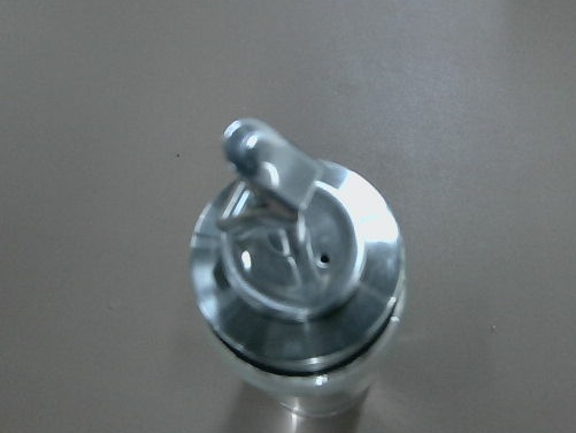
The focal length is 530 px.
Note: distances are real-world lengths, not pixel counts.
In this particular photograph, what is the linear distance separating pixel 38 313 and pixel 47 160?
0.09 meters

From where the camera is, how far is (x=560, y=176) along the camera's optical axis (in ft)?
0.99

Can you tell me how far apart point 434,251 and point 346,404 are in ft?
0.31

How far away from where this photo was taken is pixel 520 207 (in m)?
0.30

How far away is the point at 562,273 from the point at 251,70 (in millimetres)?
222

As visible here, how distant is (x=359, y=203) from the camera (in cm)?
12.9

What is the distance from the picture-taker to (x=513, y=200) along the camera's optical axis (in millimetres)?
300

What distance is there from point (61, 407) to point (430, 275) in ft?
0.67

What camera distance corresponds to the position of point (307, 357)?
12.4 cm

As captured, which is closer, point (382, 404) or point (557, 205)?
point (382, 404)

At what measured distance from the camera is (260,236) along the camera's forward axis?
0.381ft

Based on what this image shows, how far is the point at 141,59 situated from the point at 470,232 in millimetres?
234

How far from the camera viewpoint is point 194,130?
0.33m

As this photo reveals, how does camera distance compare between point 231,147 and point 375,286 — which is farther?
point 375,286

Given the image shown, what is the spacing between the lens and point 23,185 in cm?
32.3

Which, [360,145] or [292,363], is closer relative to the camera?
[292,363]

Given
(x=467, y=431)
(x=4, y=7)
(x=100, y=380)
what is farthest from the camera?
(x=4, y=7)

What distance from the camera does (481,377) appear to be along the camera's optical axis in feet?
0.88

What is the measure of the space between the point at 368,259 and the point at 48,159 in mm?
265

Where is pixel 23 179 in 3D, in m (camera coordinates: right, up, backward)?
(-0.158, 0.022, -0.325)

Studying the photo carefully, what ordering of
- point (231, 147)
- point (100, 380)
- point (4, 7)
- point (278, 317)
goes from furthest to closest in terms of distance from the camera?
point (4, 7) → point (100, 380) → point (278, 317) → point (231, 147)

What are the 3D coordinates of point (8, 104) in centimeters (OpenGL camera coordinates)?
(-17.7, 7.1, -34.5)

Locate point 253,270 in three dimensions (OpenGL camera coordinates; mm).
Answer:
(-8, -12, -120)
